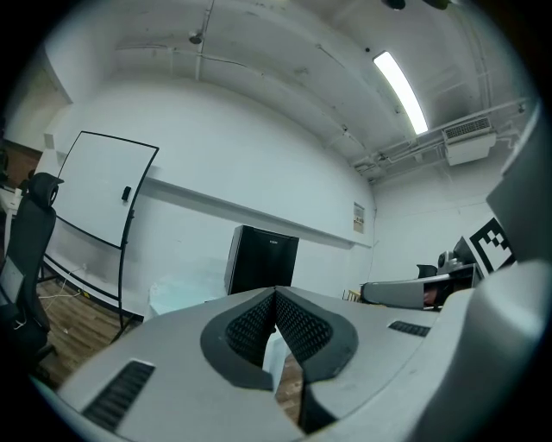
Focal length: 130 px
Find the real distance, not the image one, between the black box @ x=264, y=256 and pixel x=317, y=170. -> Roughly 158.0 centimetres.
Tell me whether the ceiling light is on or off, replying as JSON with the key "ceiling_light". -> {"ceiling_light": "on"}
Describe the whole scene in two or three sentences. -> A fisheye view from a gripper shows a room with white walls, a wood-look floor and exposed pipes beneath a white ceiling. A whiteboard on a stand and a dark office chair are on the left, and a black boxy object stands near the middle by the wall. The gripper's grey body and black textured fingers fill the foreground, and a black-and-white square marker is visible on the right.
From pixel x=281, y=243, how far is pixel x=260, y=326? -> Roughly 76.8 centimetres.
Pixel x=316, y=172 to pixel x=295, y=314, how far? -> Roughly 197.0 centimetres.
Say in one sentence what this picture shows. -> The picture shows a wide-angle view over a gripper with black textured fingers, looking into a white-walled room with a whiteboard, an office chair and a black boxy object.
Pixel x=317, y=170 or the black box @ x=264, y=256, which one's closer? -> The black box @ x=264, y=256.
